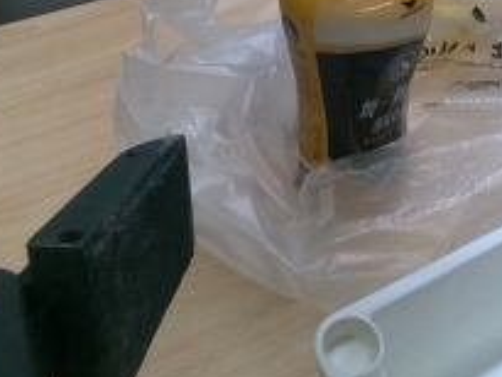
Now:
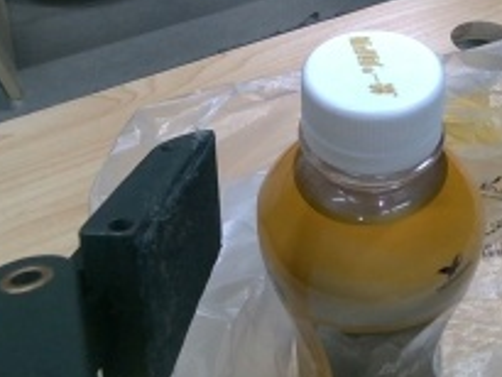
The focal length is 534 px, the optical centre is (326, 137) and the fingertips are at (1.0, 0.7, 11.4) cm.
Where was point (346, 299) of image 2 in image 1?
[339, 23]
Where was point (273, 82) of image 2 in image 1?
out of view
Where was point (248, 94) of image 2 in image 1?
out of view
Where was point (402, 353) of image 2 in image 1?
[379, 84]
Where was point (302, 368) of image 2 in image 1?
[302, 138]
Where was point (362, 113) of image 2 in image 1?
out of view
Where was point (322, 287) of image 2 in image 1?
[323, 15]
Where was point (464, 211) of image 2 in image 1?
out of view
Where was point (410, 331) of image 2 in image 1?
[384, 56]
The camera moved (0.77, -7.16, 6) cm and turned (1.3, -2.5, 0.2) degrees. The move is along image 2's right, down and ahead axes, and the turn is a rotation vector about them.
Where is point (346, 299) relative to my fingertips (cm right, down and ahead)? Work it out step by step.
Same point in image 1: (339, 23)
Lens distortion: small
Corrected for the turn = (339, 23) rotated by (-1.3, 2.5, -0.2) degrees = (362, 35)
Shift in y = 35 - 299 = -264 px
Pixels from centre = 35 - 137 = -102 px
Depth = (focal length * move down - pixels from centre * move ahead) / shift = (534 * (-7.16) - (-102) * 6) / (-264) = (-3823.44 - (-612)) / (-264) = -3211.44 / (-264) = 12.2 cm
Right of the camera = (x - centre x) * depth / focal length = (346 - 326) * 12.2 / 534 = 0.5 cm
Down from the camera = (y - centre y) * depth / focal length = (299 - 137) * 12.2 / 534 = 3.7 cm
From the fingertips = (right, down, depth) - fingertips = (0.5, 3.7, 12.2) - (1.0, 0.7, 11.4) = (-0.5, 3.0, 0.8) cm
Would the fingertips close on that exact spot? no
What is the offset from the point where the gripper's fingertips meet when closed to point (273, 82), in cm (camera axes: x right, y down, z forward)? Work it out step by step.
Same point in image 1: out of view, so can't triangulate
Depth by eye ≈ 24.2 cm
Right of the camera = (x - centre x) * depth / focal length = (273 - 326) * 24.2 / 534 = -2.4 cm
Down from the camera = (y - centre y) * depth / focal length = (82 - 137) * 24.2 / 534 = -2.5 cm
From the fingertips = (right, down, depth) - fingertips = (-2.4, -2.5, 24.2) - (1.0, 0.7, 11.4) = (-3.4, -3.2, 12.8) cm
Would the fingertips close on that exact spot? no
